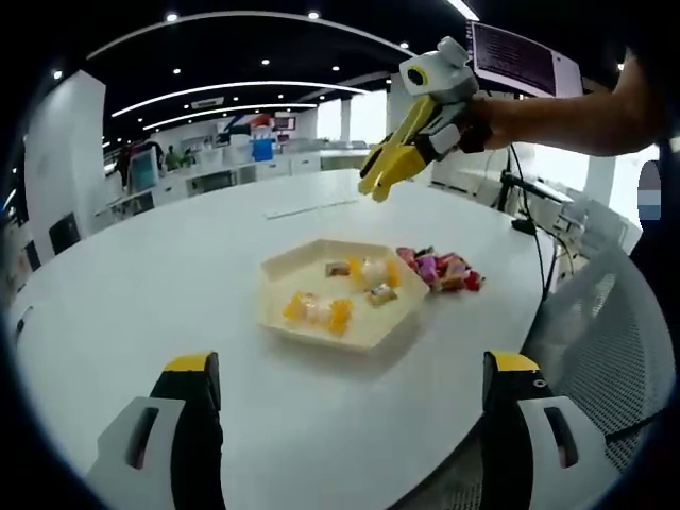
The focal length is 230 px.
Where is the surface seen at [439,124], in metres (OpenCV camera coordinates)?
(0.091, -0.135, 0.185)

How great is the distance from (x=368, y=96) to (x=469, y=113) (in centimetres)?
631.1

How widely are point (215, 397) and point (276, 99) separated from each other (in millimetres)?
7640

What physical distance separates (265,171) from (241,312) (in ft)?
7.71

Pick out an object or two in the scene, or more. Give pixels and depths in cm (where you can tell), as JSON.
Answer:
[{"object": "white table", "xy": [149, 286]}, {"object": "cream hexagonal tray", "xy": [279, 274], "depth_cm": 31.4}, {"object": "grey mesh chair", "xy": [605, 319]}]

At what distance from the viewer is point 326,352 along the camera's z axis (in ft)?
0.71

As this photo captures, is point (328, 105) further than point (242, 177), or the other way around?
point (328, 105)

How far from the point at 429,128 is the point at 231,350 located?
12.39 inches

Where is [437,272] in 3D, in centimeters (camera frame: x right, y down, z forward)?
(13.5, 2.1, 32.8)

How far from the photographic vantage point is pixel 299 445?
0.13m

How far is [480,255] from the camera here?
1.328ft

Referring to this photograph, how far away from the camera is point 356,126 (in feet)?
17.89

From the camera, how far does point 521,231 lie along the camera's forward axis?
0.55 metres

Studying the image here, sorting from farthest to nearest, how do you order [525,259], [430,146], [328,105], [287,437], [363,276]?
[328,105]
[525,259]
[363,276]
[430,146]
[287,437]

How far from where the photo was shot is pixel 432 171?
4732mm

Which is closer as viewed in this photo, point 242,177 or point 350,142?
point 242,177

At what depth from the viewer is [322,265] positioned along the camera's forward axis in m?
0.35

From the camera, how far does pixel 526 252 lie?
427mm
